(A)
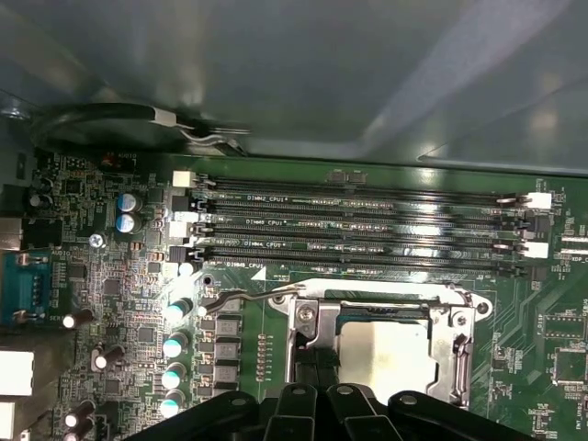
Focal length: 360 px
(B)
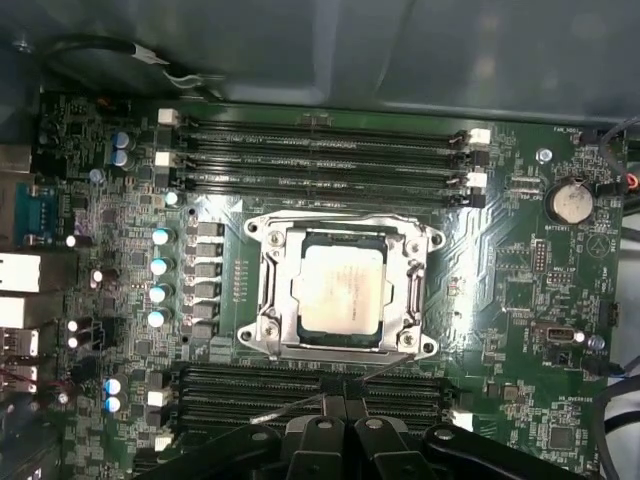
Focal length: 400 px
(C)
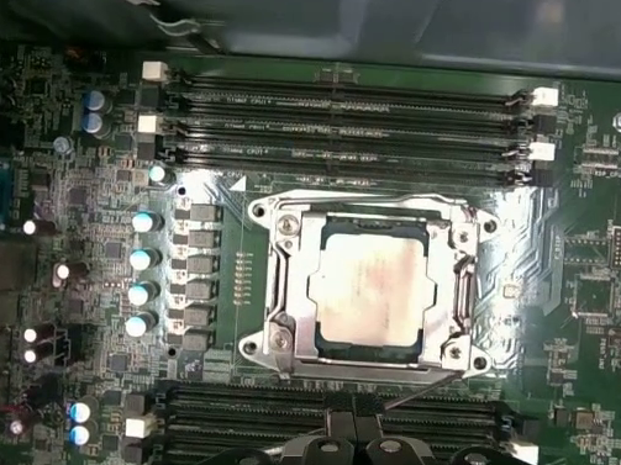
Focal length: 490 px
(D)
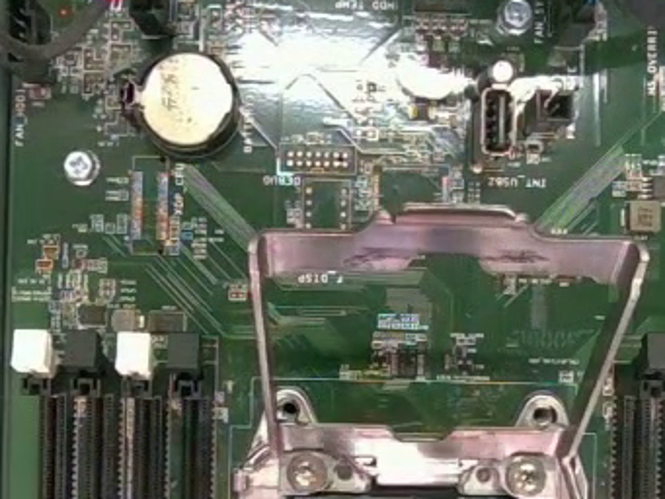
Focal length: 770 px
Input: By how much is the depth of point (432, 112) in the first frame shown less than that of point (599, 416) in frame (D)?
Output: 6.8 centimeters
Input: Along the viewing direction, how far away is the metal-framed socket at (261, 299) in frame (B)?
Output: 20.3 centimeters
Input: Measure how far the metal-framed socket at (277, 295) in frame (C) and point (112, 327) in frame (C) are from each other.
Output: 7.0 centimeters
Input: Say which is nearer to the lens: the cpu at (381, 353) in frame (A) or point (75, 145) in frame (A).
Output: point (75, 145) in frame (A)
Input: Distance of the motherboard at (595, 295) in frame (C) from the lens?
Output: 20.0 centimeters
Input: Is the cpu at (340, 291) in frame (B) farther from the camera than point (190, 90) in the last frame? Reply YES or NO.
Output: YES
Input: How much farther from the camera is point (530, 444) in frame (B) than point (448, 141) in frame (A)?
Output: 8.2 centimeters
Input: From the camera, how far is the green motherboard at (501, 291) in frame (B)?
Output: 20.7 centimeters
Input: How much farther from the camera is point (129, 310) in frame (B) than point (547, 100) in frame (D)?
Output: 4.3 centimeters
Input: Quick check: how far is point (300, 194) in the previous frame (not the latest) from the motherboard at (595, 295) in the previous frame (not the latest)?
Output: 13.0 centimeters
